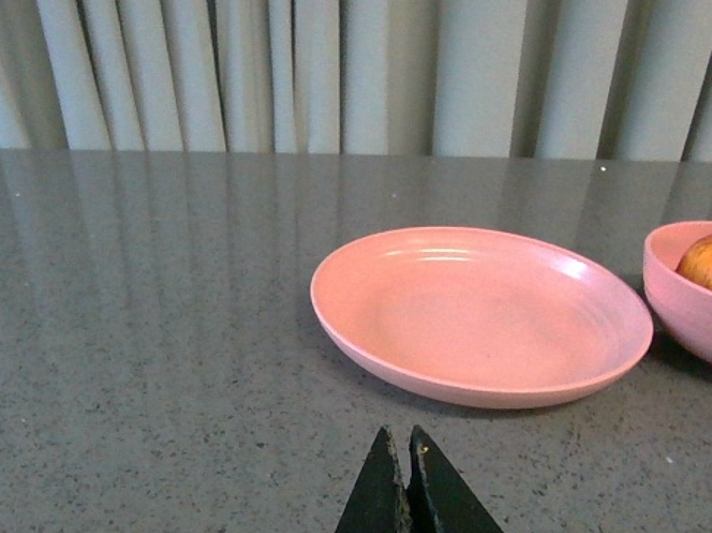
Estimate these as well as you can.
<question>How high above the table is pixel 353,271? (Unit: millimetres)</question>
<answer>Approx. 19 mm.</answer>
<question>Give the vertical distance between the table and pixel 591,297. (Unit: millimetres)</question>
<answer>Approx. 19 mm.</answer>
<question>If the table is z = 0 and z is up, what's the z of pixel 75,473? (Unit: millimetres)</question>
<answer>Approx. 0 mm.</answer>
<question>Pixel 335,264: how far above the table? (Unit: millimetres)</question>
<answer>Approx. 27 mm.</answer>
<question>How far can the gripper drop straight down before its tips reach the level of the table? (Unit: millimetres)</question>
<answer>Approx. 122 mm.</answer>
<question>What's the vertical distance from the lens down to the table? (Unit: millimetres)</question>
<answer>Approx. 190 mm.</answer>
